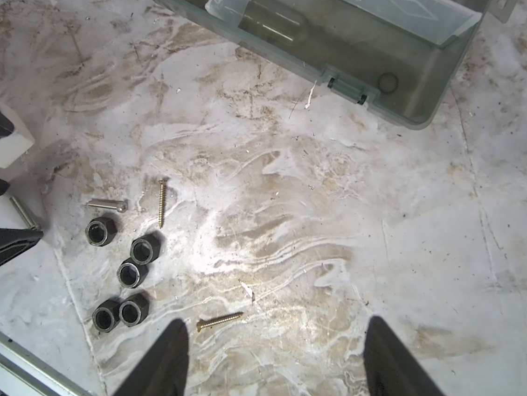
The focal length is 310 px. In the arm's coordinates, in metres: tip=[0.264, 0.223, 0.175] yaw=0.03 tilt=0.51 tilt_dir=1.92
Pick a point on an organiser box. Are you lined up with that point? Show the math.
Organiser box: pixel (319, 18)
Going straight down, the gripper lands at: (308, 227)
Gap right in the image ≈ 0.011 m
Gap up in the image ≈ 0.154 m
Image right, in the arm's axes = (cos(yaw), sin(yaw)) = (cos(0.03), sin(0.03)) = (1.000, 0.030)
Image up, in the arm's axes = (-sin(yaw), cos(yaw)) = (-0.030, 1.000)
Move = gap right × image right + gap up × image up = 0.011 × (1.000, 0.030) + 0.154 × (-0.030, 1.000) = (0.006, 0.154) m
Target = tip + move = (0.264, 0.223) + (0.006, 0.154) = (0.270, 0.377) m
Distance to move = √(0.006² + 0.154²) = 0.154 m
Lined up (within 0.02 m)? 0.154 ≥ 0.02, so no
